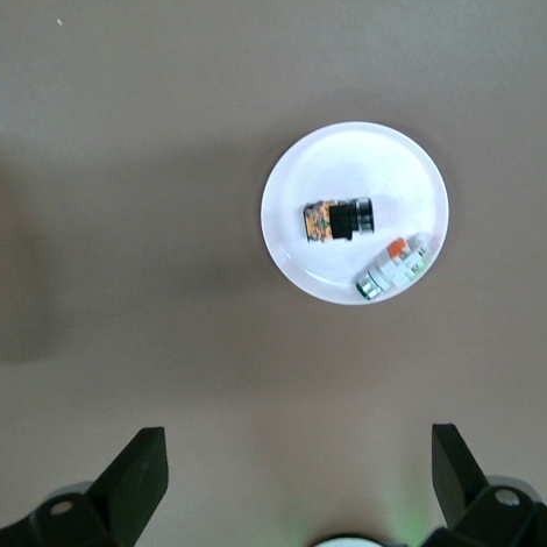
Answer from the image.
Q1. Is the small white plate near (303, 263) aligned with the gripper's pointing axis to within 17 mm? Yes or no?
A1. No.

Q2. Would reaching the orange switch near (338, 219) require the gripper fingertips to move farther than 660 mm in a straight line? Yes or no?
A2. No.

